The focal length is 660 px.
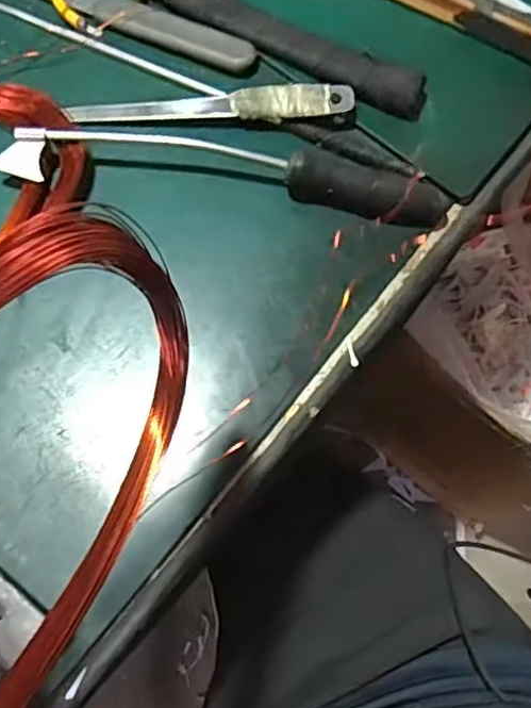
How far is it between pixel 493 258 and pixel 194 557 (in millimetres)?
765

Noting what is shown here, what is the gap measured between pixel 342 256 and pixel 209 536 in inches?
7.61

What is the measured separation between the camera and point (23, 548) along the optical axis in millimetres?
364

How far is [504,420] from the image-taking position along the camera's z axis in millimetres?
692

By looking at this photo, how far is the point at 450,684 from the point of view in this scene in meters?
0.428

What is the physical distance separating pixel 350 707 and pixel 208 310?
0.904 ft

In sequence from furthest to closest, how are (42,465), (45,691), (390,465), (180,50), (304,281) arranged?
(390,465)
(180,50)
(304,281)
(42,465)
(45,691)

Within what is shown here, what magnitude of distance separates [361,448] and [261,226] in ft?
2.554

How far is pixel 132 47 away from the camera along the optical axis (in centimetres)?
47.7

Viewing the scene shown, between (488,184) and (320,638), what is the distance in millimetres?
340

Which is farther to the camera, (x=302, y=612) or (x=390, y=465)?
(x=390, y=465)

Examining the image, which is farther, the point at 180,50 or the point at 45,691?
the point at 180,50

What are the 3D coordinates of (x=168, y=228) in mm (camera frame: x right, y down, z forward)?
(-63, -81, 432)

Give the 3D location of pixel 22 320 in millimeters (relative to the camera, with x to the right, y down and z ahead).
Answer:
(-149, -20, 406)

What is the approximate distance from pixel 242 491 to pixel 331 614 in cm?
16.0

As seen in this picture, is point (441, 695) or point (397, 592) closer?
point (441, 695)

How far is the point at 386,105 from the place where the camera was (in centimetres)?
45.5

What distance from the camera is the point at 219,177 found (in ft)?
1.468

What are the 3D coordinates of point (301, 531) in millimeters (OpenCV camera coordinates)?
(35, 172, 630)

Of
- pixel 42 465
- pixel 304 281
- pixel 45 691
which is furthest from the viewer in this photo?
pixel 304 281

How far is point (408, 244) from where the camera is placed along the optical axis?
0.431 meters

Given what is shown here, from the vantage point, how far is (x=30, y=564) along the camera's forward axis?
361mm

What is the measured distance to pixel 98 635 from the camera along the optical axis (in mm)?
350
